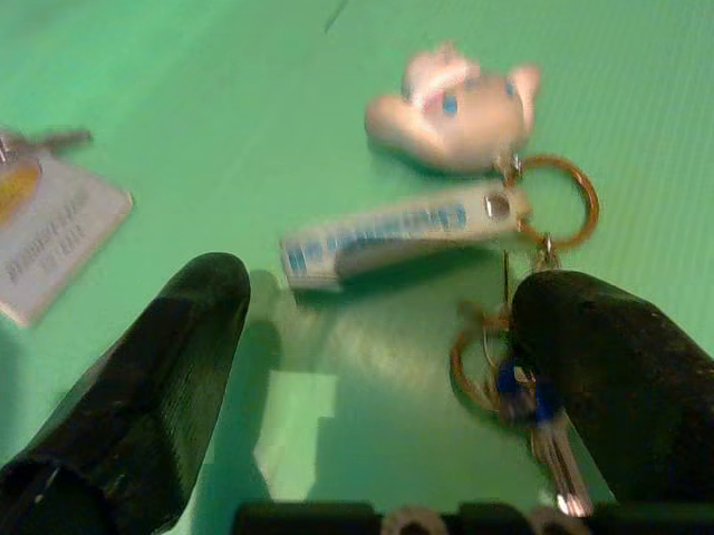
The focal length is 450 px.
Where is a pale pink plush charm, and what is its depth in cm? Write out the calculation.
Position in the image: (460, 117)
Endpoints: (402, 95), (530, 129)
Size in the image = sqrt((530 - 402)^2 + (129 - 95)^2) = 132 px
Physical size ≈ 3.2 cm
Distance = focal length * physical size / size in the image = 450 * 3.2 / 132 = 10.9 cm
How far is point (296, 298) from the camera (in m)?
0.118
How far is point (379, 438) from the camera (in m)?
0.100
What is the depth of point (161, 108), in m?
0.155
